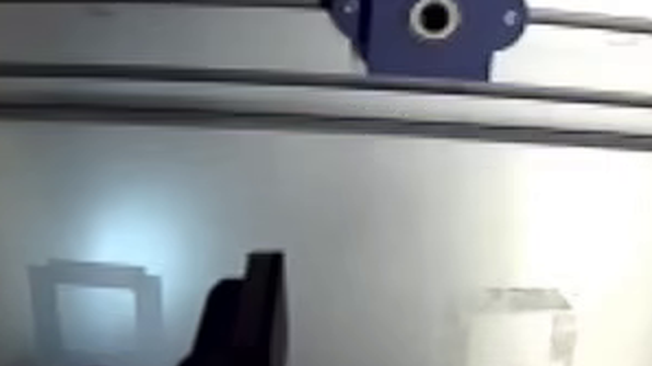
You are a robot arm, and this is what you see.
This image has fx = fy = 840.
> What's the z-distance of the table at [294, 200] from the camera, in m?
about 0.546 m
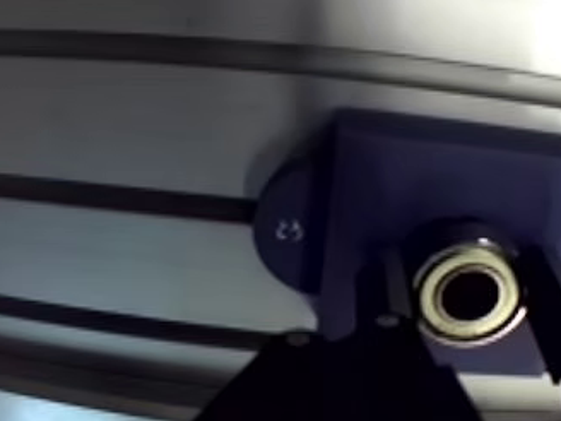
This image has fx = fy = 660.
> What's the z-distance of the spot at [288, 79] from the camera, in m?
about 0.190 m
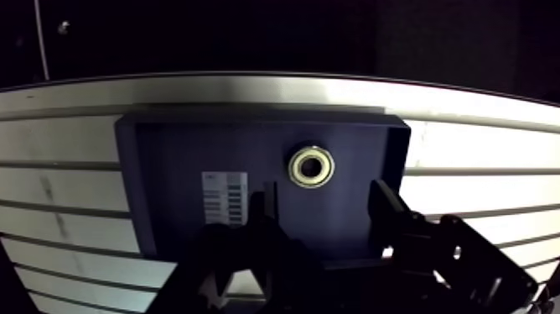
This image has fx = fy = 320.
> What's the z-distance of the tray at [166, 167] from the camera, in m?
about 0.244 m
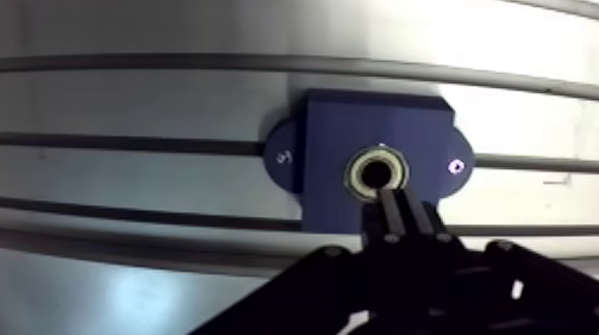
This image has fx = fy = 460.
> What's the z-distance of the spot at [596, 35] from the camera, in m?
about 0.220 m
